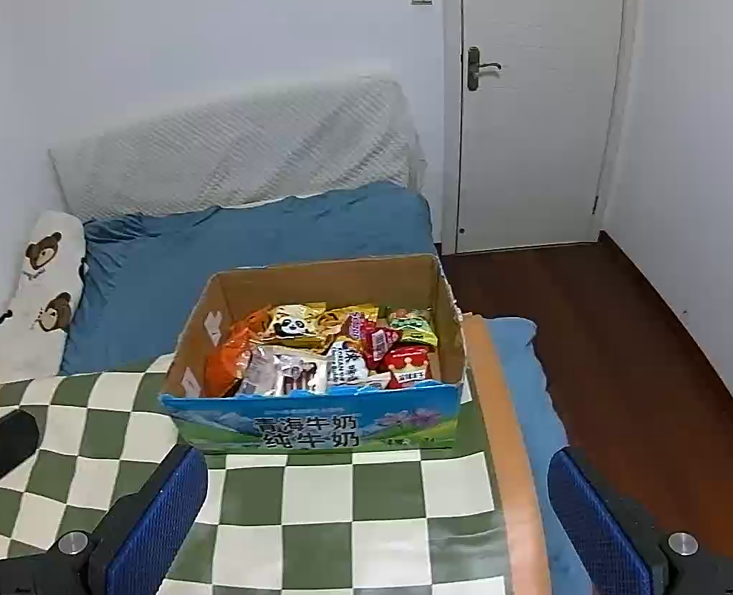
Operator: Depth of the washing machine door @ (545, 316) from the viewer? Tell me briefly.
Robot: I don't see any washing machine door in this image.
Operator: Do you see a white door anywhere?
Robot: yes
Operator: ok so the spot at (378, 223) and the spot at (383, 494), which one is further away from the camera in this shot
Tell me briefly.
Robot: The spot at (378, 223).
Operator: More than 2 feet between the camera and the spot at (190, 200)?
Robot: yes
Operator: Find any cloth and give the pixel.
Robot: (512, 455)
